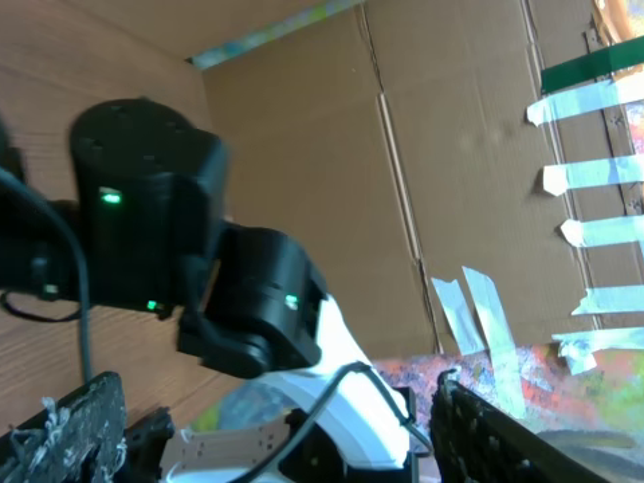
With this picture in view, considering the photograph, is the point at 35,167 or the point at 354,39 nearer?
the point at 35,167

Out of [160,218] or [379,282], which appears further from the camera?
[379,282]

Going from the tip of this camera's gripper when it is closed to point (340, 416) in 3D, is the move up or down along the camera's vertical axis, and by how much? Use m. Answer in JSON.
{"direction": "down", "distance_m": 0.105}

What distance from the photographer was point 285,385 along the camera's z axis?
30.8cm

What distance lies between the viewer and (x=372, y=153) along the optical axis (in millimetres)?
1020

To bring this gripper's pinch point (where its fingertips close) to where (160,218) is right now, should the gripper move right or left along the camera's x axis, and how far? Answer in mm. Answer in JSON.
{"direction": "left", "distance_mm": 67}

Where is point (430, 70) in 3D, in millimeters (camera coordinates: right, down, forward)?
(232, -372, 970)

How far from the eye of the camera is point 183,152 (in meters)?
0.19

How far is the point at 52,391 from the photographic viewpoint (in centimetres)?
57.4

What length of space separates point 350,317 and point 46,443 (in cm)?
102.8

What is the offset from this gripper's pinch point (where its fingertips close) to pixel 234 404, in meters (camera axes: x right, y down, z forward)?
(-0.239, 0.424, 1.109)

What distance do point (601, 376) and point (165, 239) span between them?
1.00 meters

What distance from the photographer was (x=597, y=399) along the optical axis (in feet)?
3.06

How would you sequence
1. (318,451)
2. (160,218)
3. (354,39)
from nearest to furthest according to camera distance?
(160,218) → (318,451) → (354,39)

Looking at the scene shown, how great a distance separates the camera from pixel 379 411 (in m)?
0.37

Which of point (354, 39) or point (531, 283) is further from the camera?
point (354, 39)

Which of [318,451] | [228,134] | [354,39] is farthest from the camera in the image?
[228,134]

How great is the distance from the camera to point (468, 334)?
3.258 feet

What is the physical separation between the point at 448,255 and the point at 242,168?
21.80 inches

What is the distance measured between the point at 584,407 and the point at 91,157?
1.06 meters

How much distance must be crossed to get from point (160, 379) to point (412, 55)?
85.0 cm

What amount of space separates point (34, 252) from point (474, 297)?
2.988 feet

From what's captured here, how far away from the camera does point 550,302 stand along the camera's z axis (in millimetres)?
938

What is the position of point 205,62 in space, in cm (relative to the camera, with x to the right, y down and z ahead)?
(-30.8, -47.4, 112.8)

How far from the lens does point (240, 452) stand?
18.18 inches

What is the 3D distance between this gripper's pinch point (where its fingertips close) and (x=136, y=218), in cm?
13.5

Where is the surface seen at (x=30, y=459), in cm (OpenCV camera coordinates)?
(-4.1, 3.1, 5.7)
